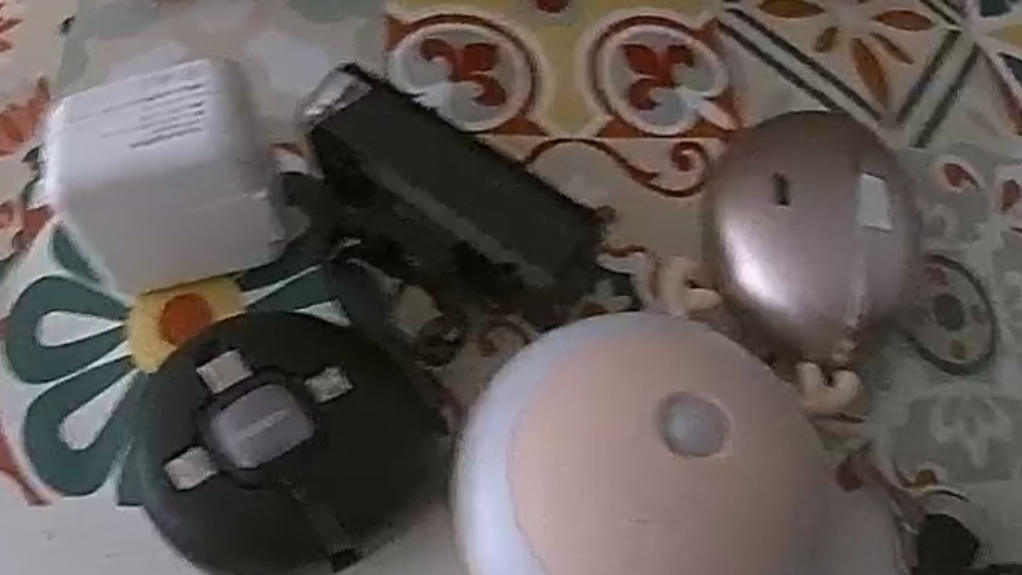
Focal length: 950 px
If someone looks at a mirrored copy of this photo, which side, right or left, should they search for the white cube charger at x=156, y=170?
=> Right
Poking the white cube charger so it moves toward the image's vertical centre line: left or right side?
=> Left
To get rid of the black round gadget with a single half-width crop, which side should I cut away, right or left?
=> Left
